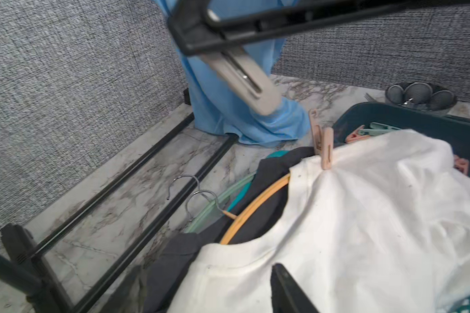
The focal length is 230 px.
[request] alignment move for the pale clothespin at 239,78?
1) right: 2 cm, down: 7 cm
2) right: 2 cm, up: 7 cm
[reply] 2
[request] Along the approach vector, what's the offset from the TCP to the pale clothespin at 239,78?
1) 2 cm
2) 3 cm
[reply] 2
